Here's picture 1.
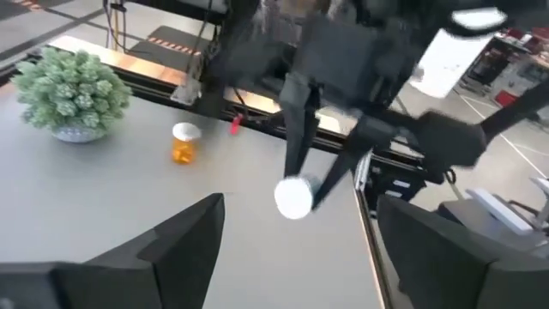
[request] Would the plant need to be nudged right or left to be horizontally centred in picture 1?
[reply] right
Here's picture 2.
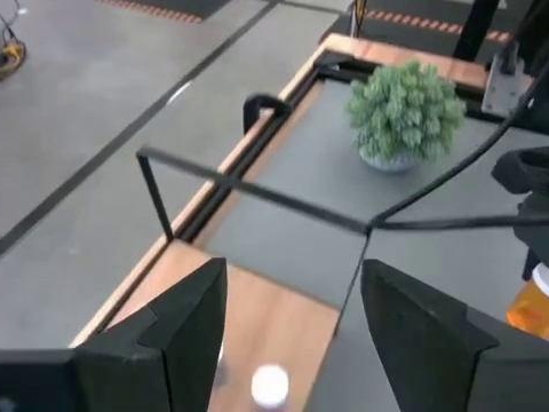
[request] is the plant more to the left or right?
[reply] right
